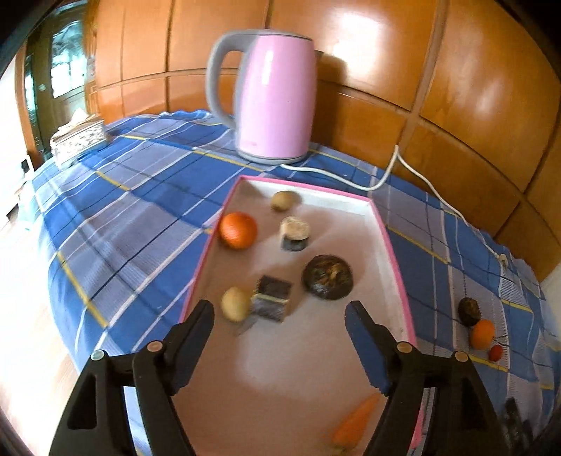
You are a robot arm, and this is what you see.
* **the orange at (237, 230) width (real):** 3.9 cm
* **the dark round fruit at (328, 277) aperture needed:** 4.9 cm
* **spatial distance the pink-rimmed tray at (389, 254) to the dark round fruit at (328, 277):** 8.6 cm
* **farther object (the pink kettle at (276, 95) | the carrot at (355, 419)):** the pink kettle
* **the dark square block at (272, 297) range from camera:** 15.6 cm
